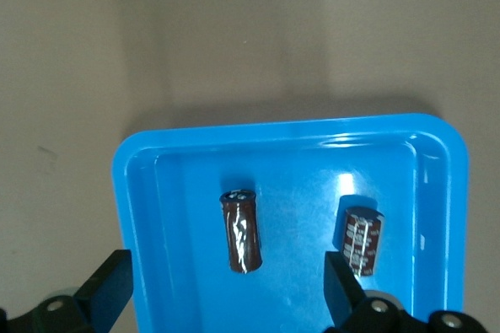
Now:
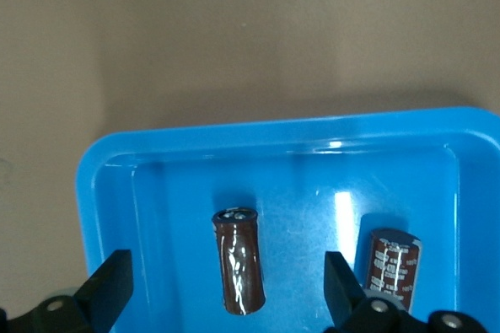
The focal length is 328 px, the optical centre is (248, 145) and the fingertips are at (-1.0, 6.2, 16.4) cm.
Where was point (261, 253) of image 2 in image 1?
[259, 226]
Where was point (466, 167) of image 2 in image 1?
[421, 159]
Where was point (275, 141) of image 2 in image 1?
[271, 138]
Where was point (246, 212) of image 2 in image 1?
[247, 194]
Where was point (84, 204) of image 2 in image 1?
[119, 187]
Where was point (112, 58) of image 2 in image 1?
[137, 69]
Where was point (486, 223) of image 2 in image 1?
[434, 203]
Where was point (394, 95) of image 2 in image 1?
[367, 100]
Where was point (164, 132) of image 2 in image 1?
[182, 131]
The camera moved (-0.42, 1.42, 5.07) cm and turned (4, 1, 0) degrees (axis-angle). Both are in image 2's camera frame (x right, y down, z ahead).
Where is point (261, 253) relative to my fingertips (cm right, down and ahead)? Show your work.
In image 1: (259, 226)
Lens distortion: small
Without the rotation = (259, 226) rotated by (-4, -1, 0) degrees = (253, 251)
Disparity in x = 253 − 261 = -8 px, too small to triangulate
Depth by eye ≈ 22.7 cm
Right of the camera = (x − centre x) × depth / focal length = (261 − 248) × 22.7 / 328 = 0.9 cm
Down from the camera = (y − centre y) × depth / focal length = (253 − 145) × 22.7 / 328 = 7.5 cm
From the fingertips = (right, down, depth) − fingertips = (0.9, 7.5, 22.7) − (-1.0, 6.2, 16.4) = (1.9, 1.3, 6.3) cm
Would closing now pinch that exact spot? no
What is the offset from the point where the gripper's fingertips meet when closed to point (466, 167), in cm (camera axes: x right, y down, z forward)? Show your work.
In image 1: (421, 159)
Lens distortion: small
Without the rotation = (421, 159) rotated by (-4, -1, 0) degrees = (415, 182)
Disparity in x = 415 − 466 = -51 px
Pixels from centre = 415 − 248 = 167 px
Depth = (focal length × move right − pixels from centre × move ahead) / disparity = (328 × (-0.42) − 167 × 5.07) / (-51) = (-137.76 − 846.69) / (-51) = -984.45 / (-51) = 19.3 cm
Right of the camera ≈ 13.0 cm
Down from the camera ≈ 1.3 cm
From the fingertips = (right, down, depth) − fingertips = (13.0, 1.3, 19.3) − (-1.0, 6.2, 16.4) = (14.0, -4.9, 2.9) cm
Would closing now pinch that exact spot? no
